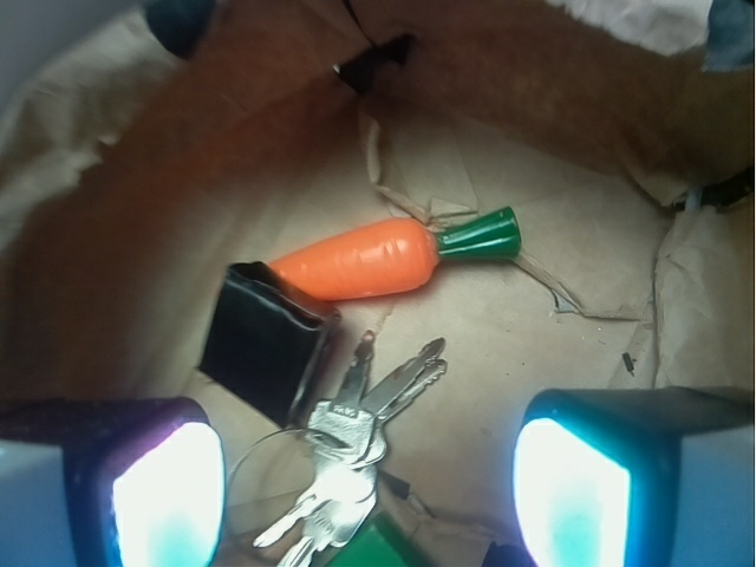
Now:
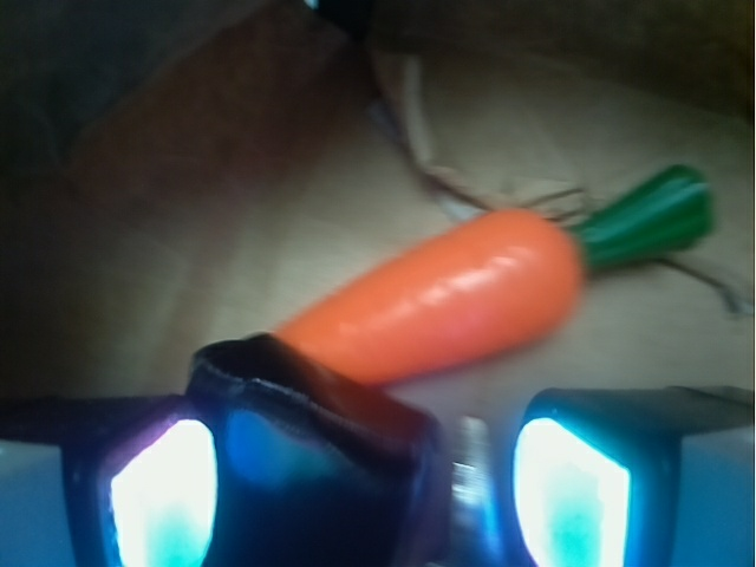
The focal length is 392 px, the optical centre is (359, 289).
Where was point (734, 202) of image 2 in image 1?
[587, 238]
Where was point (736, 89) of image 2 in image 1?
[620, 157]
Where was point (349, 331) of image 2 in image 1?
[306, 268]
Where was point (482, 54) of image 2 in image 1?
[439, 114]
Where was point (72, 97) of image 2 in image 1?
[188, 128]
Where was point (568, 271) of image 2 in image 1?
[424, 256]
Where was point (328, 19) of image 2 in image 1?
[345, 81]
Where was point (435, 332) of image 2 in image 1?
[348, 276]
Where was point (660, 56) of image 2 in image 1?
[563, 128]
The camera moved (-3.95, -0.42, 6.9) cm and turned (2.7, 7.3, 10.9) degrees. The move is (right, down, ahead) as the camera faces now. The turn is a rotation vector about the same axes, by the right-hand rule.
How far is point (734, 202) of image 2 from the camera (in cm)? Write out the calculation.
Same point in image 1: (587, 238)
Lens distortion: too large to triangulate
Estimated depth ≈ 10.1 cm
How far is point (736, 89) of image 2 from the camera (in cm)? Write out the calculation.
Same point in image 1: (620, 157)
Lens distortion: too large to triangulate
Estimated depth ≈ 10.4 cm
